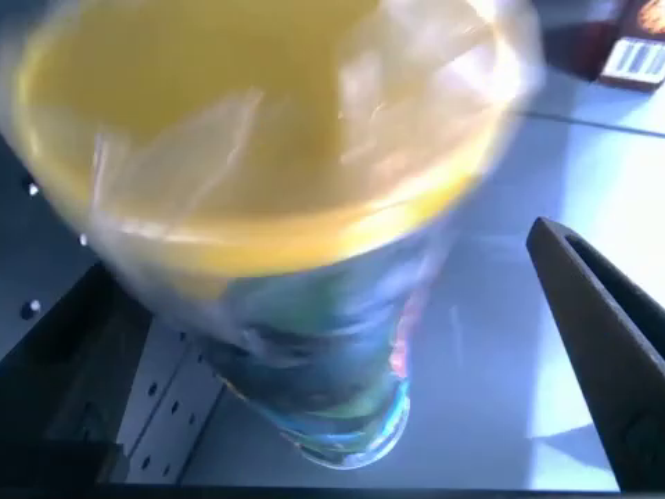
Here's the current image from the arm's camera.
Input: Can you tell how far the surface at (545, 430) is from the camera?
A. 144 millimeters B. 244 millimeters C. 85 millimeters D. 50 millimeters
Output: B. 244 millimeters
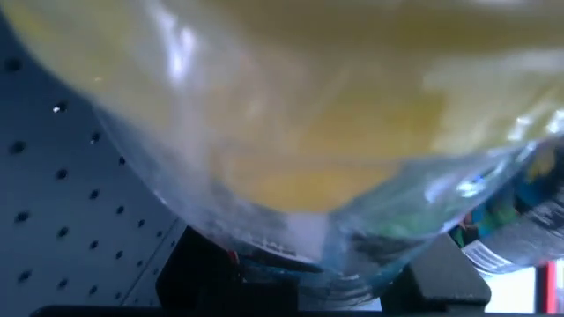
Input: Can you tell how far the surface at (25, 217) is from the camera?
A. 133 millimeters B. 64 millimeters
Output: A. 133 millimeters
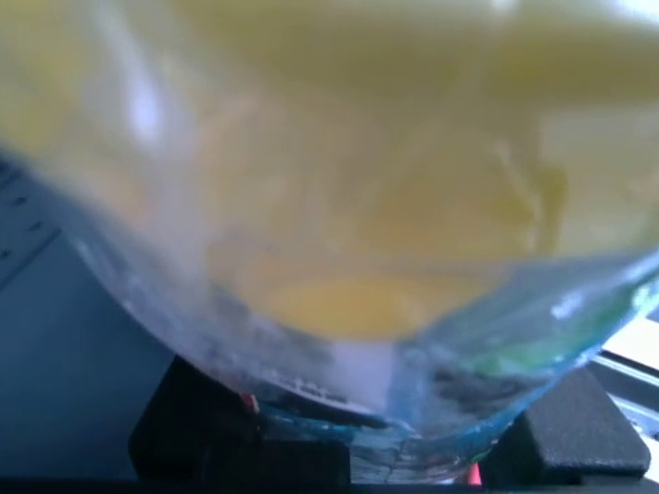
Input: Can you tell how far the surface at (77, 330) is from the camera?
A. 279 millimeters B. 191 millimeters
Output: A. 279 millimeters
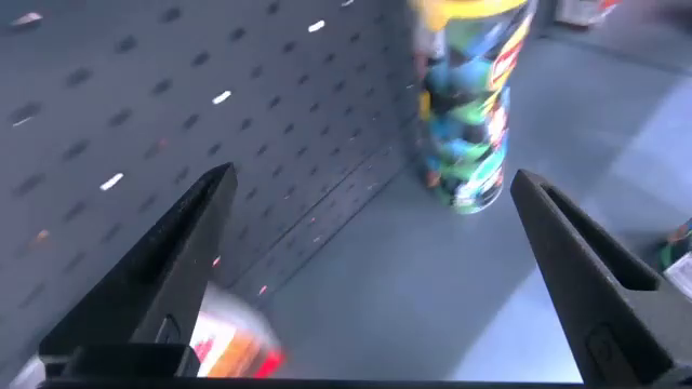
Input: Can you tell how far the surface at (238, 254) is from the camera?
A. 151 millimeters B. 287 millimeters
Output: B. 287 millimeters
